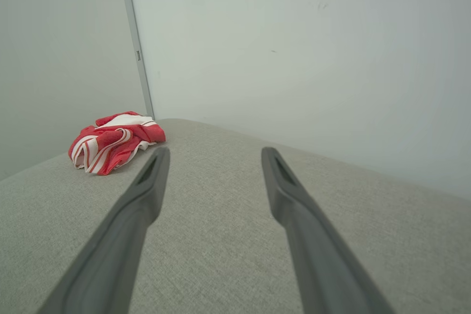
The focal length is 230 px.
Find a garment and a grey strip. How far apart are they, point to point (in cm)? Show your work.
Garment: pixel (126, 131), depth ≈ 41.8 cm
Grey strip: pixel (139, 56), depth ≈ 95.7 cm
Difference across the image ≈ 36.6 cm
Depth difference = 95.7 − 41.8 = 53.9 cm
Straight-line distance = √(difference across the image² + depth difference²) = √(36.6² + 53.9²) = 65.2 cm
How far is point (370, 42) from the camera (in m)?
0.43
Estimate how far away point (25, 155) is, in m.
0.74
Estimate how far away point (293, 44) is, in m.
0.53
